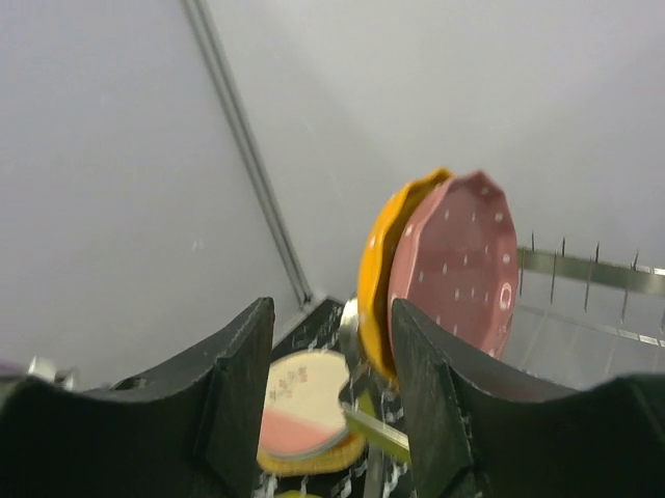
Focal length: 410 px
Comparing the point at (431, 216) with the point at (351, 174), the nearer to the camera is the point at (431, 216).
The range offset of the point at (280, 317) beyond the point at (539, 209) is 0.523 m.
Of the point at (558, 356) and the point at (555, 89), the one farther from the camera is the point at (558, 356).
From the viewpoint of this photo, the point at (277, 54) is 0.664 m away.
In the real scene, the point at (351, 174) and the point at (280, 317) are separated by 0.479 m, point to point.
